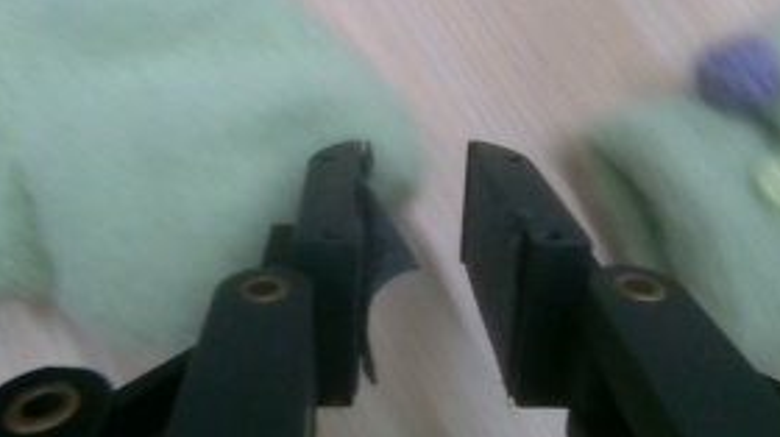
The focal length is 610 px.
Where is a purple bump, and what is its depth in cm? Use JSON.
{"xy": [739, 68], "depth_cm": 12.1}
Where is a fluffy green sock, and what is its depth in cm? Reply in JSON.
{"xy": [140, 87], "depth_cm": 10.2}
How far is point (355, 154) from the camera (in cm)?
8.9
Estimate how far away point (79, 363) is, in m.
0.088
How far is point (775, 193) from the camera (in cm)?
11.7
